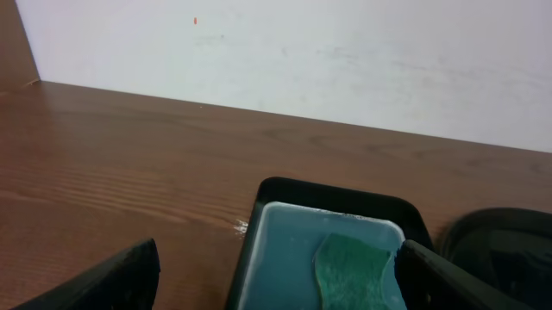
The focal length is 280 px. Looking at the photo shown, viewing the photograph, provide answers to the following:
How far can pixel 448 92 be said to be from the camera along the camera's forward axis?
56.7cm

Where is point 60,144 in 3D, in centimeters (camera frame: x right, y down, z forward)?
(-32.8, -1.7, 41.8)

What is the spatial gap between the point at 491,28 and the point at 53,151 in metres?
0.756

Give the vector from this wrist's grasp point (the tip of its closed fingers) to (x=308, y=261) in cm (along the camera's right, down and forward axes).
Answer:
(3.2, 7.5, 19.1)

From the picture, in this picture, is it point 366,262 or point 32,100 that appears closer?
point 366,262

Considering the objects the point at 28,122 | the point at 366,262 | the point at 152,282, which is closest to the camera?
the point at 152,282

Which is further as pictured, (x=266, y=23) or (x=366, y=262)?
(x=266, y=23)

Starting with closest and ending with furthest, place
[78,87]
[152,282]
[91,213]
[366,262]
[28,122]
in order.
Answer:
[152,282] → [366,262] → [91,213] → [28,122] → [78,87]

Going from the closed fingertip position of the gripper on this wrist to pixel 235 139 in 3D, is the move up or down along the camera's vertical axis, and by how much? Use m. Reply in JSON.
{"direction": "up", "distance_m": 0.061}

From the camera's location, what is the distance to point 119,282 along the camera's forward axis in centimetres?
7.3

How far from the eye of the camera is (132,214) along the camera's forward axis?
1.041 ft

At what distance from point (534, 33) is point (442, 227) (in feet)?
1.410

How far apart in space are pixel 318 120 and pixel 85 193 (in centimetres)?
44.3

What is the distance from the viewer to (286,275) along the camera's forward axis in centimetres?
27.0

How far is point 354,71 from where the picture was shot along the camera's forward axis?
21.99 inches

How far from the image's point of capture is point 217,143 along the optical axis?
47.8cm

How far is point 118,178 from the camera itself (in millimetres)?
367

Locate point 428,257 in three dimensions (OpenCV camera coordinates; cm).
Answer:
(4.2, 2.9, 7.8)

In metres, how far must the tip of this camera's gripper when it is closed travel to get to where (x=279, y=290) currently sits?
0.184

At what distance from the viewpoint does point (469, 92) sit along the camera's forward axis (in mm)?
565

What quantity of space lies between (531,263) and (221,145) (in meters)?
0.441

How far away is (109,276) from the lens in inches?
2.73

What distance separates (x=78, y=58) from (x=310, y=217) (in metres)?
0.594

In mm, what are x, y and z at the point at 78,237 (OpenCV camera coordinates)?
(-203, 84, 282)

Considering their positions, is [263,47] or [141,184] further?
[263,47]

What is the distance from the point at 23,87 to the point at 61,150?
0.300m

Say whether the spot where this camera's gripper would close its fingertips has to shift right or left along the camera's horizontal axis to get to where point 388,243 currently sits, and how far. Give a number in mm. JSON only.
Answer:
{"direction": "right", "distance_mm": 127}
